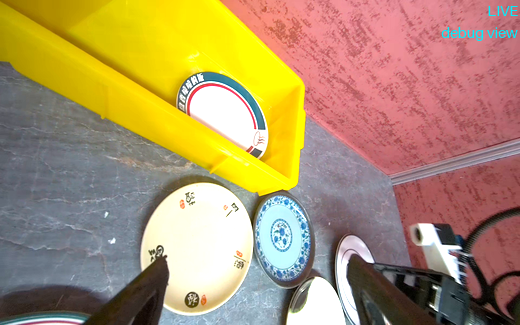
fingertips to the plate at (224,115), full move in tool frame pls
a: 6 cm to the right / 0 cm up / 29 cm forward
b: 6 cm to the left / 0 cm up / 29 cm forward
b
